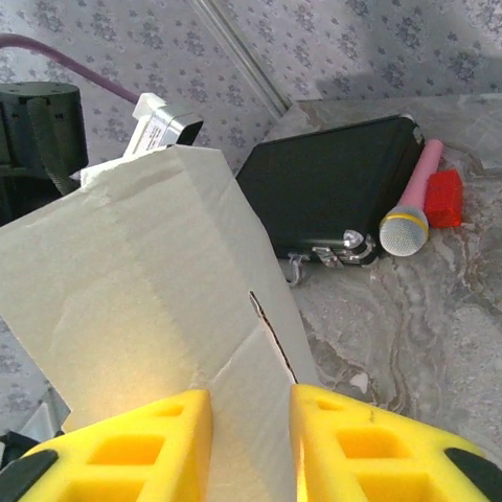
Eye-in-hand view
> how far in front of the tool tip is the pink microphone, along the approach
Give it in cm.
33.5 centimetres.
> To have my jaws aim straight at the paper box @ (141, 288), which way in my camera view: up or down?
Up, toward the paper box.
> how far ahead along the gripper direction is the paper box
Give it in cm.
0.8 centimetres from the fingertips.
> Please estimate how far the red block lies ahead of the gripper tips along its pointing axis. Give it in cm.
It's 34.7 centimetres.
> Left or right: which way must the jaws travel to line up with the pink microphone?
Right, judging by the image.
